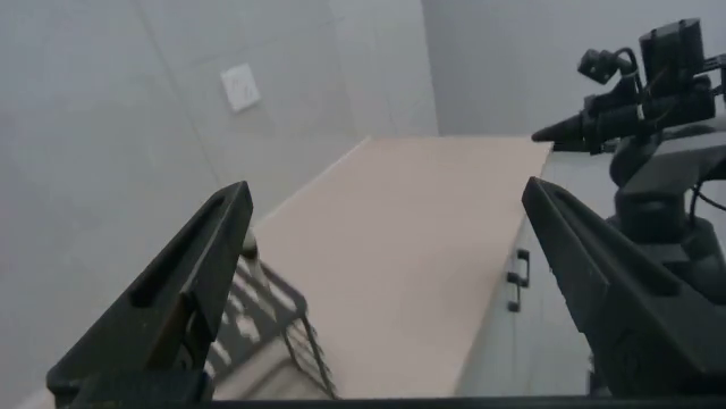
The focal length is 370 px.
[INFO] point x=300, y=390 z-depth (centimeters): 49.6
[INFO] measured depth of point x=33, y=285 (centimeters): 58.2
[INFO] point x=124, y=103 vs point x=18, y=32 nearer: point x=18, y=32
